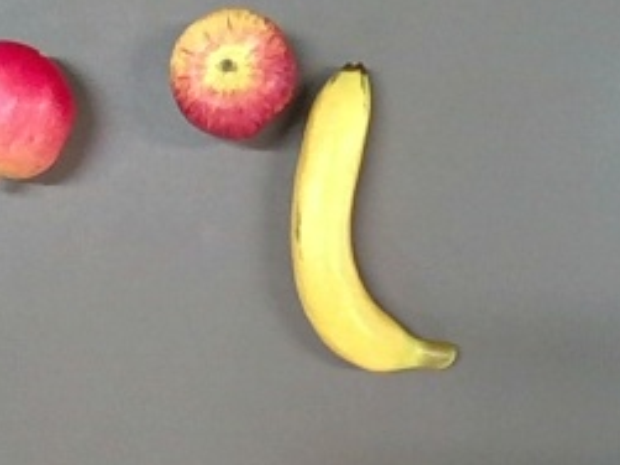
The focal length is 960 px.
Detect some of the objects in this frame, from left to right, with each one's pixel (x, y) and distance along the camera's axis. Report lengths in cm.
red apple: [233, 70], 53.2 cm
yellow banana: [337, 302], 57.4 cm

